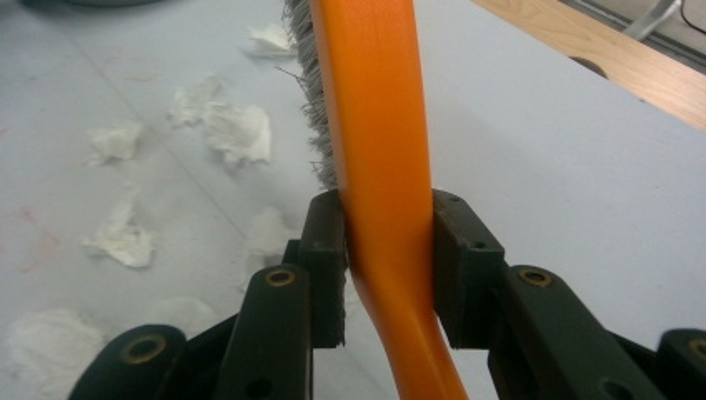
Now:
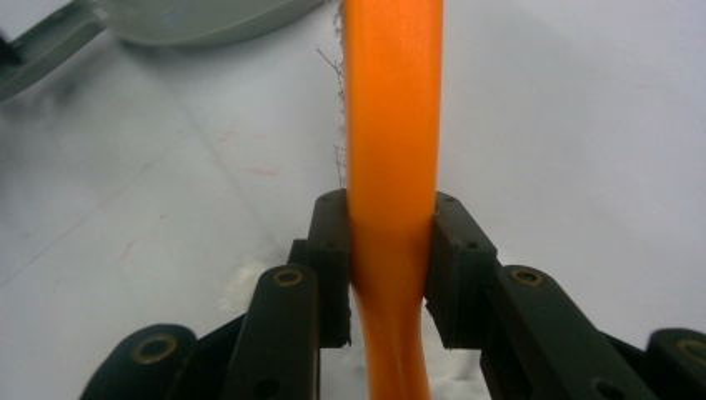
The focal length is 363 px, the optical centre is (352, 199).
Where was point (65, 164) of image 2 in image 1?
out of view
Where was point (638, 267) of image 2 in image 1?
hidden
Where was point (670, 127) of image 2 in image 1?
hidden
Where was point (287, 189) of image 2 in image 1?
[156, 89]
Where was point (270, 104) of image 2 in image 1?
[149, 42]
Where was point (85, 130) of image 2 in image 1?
out of view
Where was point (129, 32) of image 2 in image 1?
out of view
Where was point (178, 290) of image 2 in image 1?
[49, 157]
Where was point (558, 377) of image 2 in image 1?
on the gripper
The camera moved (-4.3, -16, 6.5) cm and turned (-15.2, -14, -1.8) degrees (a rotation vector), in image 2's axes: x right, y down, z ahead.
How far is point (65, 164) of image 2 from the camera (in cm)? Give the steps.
Match in image 1: out of view, so can't triangulate
Depth ≈ 25.3 cm
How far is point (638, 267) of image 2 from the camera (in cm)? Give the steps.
Match in image 1: hidden, so can't triangulate
Depth ≈ 16.8 cm
